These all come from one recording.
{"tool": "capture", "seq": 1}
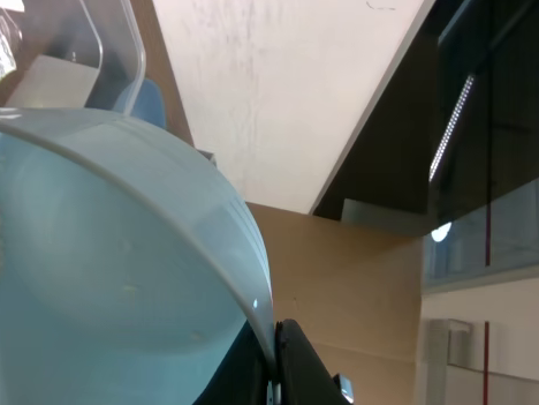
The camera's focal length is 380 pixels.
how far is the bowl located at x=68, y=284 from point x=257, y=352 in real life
90 mm
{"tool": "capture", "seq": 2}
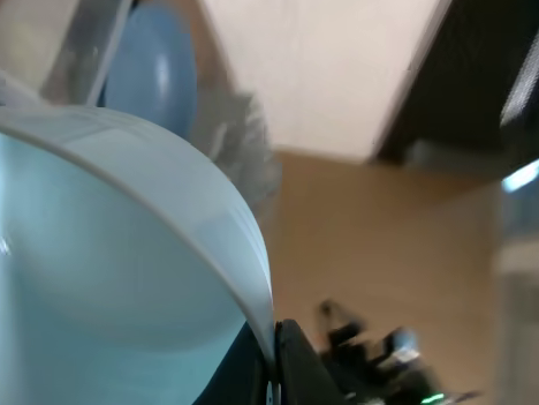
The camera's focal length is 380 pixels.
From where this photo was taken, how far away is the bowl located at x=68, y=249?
128 mm
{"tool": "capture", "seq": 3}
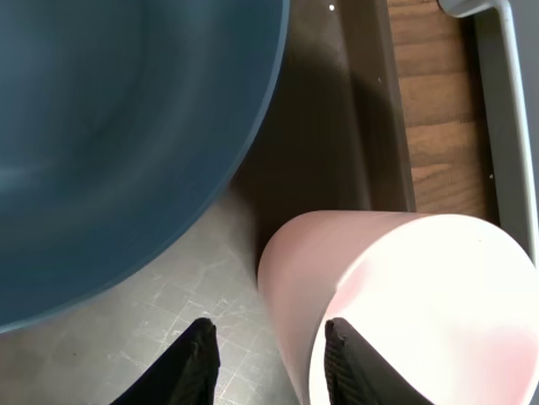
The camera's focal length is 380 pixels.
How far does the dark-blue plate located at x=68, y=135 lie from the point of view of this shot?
139 mm
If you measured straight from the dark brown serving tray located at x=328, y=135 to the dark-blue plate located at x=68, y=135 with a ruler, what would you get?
108 mm
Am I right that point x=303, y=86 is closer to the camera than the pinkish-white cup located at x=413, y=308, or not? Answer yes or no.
no
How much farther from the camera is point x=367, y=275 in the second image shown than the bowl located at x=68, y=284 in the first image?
999 mm
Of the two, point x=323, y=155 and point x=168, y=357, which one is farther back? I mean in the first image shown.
point x=323, y=155
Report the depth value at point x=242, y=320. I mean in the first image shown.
132 mm
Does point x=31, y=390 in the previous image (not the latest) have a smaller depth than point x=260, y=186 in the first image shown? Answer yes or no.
yes
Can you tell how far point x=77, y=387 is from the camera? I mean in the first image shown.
125 mm
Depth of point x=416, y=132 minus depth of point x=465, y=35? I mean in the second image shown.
361 mm
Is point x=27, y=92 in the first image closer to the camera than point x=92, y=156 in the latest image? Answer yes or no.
no
